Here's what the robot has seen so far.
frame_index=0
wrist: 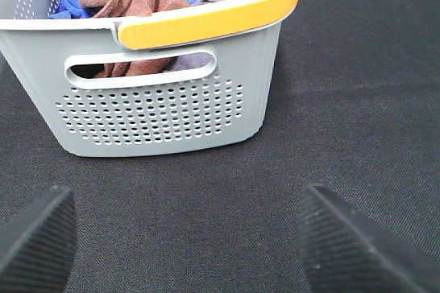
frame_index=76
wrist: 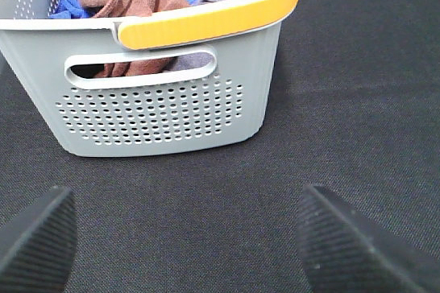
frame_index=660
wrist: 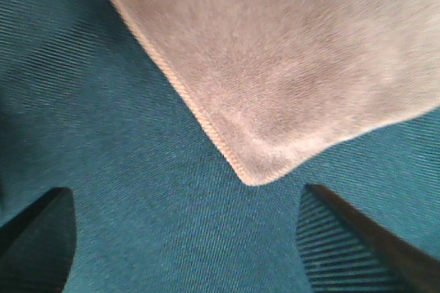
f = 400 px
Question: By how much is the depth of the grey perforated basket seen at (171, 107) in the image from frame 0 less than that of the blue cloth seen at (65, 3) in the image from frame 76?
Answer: 0.132m

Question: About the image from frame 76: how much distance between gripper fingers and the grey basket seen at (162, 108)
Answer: 0.241m

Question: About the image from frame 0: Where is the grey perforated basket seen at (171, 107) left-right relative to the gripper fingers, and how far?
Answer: left by 0.009m

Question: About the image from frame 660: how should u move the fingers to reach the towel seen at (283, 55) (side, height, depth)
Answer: right by 0.052m, then up by 0.026m, then forward by 0.100m

